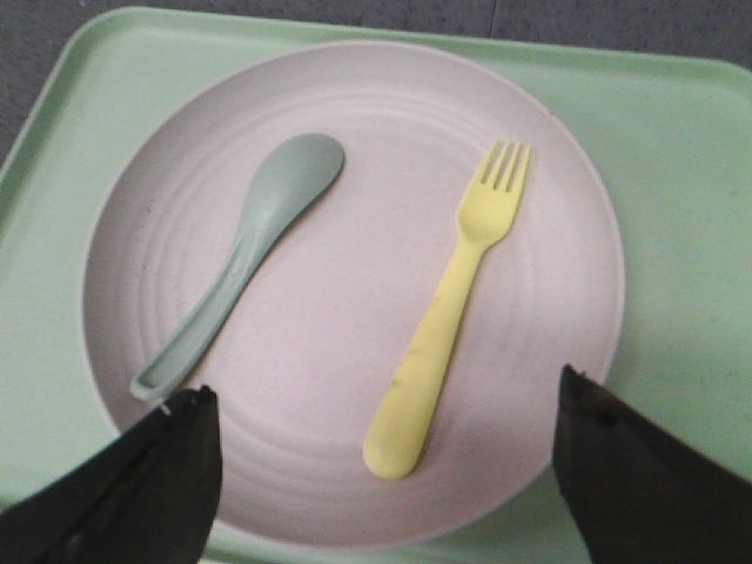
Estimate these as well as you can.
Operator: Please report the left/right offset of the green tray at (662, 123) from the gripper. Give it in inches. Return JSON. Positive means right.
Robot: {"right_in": 5.4}
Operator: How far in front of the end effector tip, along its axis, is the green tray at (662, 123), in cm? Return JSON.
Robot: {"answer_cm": 19.6}
